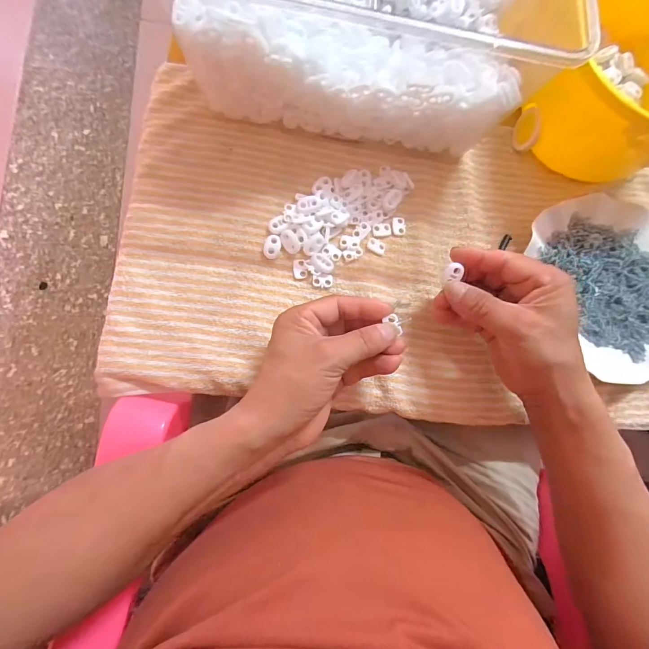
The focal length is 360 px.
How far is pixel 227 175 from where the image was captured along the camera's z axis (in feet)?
1.12

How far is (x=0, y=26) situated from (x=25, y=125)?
0.45 metres

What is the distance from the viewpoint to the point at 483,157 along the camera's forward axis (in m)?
0.38

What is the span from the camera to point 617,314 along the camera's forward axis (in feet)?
1.17

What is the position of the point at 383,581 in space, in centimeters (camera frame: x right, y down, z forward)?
(3.8, 16.4, 22.9)

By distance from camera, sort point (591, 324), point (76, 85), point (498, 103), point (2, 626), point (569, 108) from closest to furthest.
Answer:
1. point (2, 626)
2. point (498, 103)
3. point (569, 108)
4. point (591, 324)
5. point (76, 85)

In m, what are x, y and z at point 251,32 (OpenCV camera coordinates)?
(-0.050, -0.201, 0.249)

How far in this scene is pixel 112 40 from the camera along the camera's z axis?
905mm

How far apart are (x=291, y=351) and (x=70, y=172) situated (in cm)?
89.3

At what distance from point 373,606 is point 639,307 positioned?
367mm

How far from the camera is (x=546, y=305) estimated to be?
262 mm

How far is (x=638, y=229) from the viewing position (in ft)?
1.21

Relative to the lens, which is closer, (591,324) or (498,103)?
(498,103)

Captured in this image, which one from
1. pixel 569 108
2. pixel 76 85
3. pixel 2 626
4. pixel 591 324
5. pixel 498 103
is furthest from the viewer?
pixel 76 85

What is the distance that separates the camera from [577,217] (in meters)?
0.36

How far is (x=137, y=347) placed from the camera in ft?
1.00

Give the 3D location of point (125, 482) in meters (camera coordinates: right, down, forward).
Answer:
(-0.129, 0.103, 0.235)

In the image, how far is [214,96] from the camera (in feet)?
1.05

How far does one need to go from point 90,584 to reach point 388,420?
0.863ft

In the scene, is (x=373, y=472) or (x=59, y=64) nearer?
(x=373, y=472)

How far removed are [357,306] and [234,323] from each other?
4.38 inches

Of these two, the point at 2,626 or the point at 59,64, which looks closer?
the point at 2,626

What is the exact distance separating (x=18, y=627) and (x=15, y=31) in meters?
1.49
